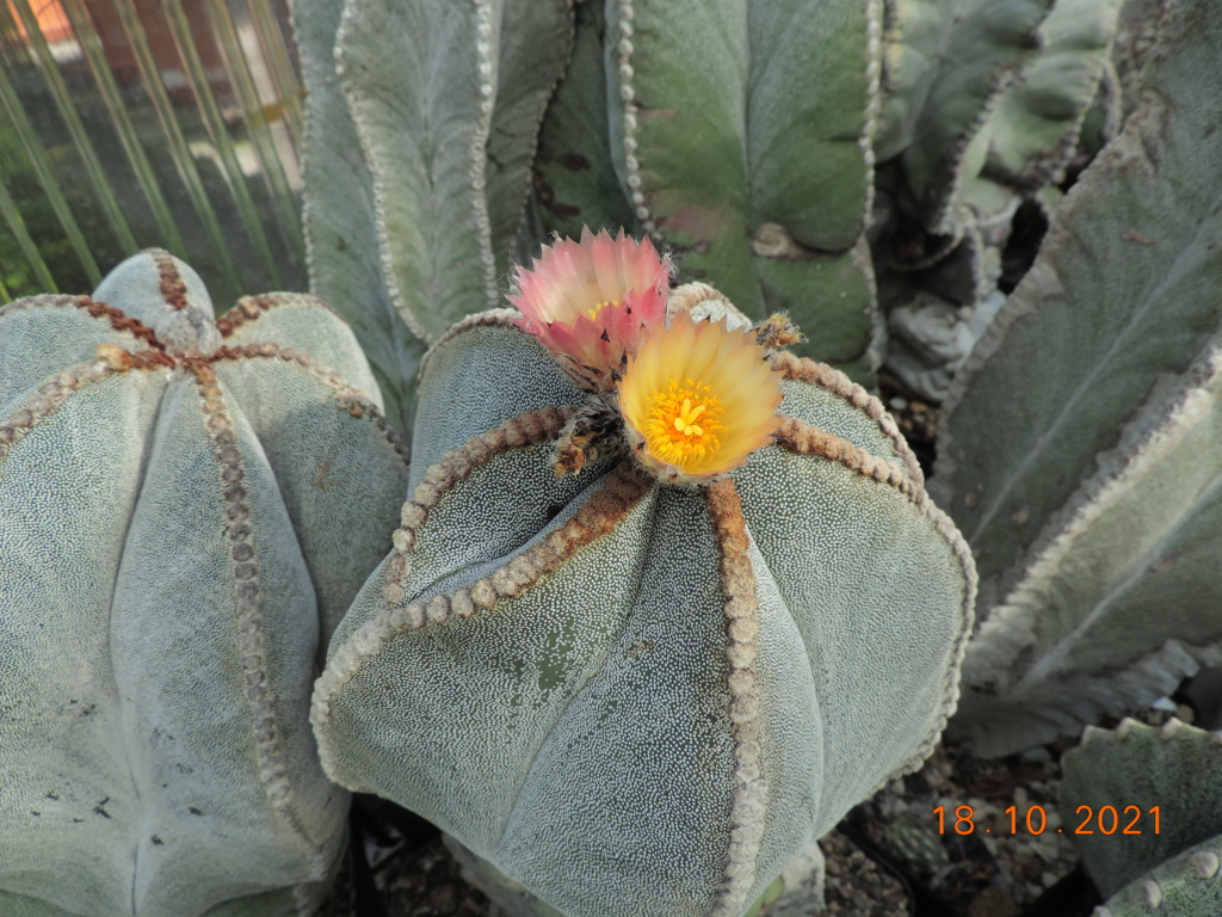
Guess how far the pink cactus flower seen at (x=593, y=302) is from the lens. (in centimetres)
25.8 cm

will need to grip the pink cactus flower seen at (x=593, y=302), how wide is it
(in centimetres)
3.5 cm

